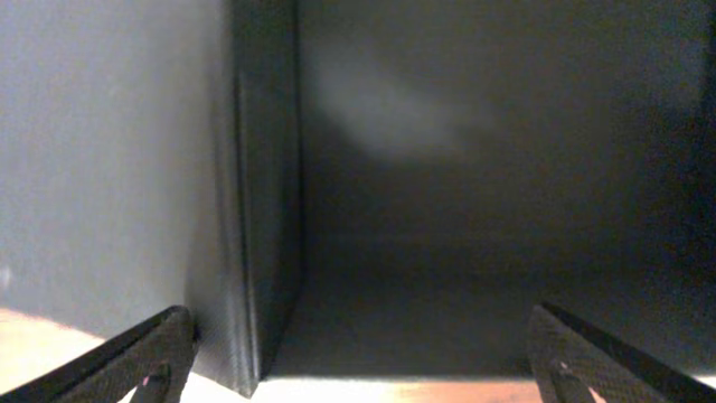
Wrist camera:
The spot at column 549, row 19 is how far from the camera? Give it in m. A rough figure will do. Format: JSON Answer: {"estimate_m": 0.16}
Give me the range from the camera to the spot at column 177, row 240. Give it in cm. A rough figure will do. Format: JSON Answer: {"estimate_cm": 9}
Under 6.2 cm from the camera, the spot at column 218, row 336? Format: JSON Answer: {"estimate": false}
